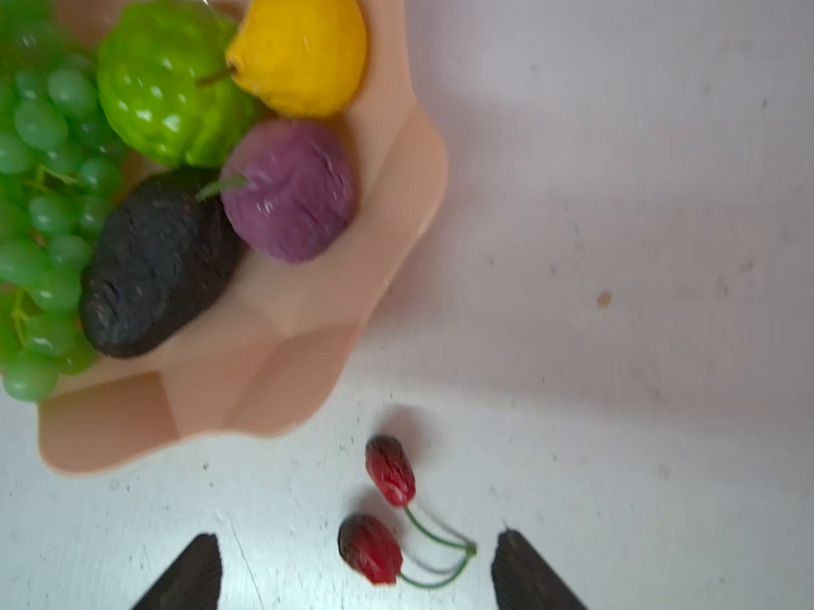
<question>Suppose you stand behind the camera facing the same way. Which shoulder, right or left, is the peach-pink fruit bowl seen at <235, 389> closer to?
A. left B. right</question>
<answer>A</answer>
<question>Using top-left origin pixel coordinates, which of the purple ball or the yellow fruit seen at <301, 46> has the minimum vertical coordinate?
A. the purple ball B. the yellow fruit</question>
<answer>B</answer>
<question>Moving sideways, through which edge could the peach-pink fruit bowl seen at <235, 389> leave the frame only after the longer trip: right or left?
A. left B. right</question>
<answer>B</answer>
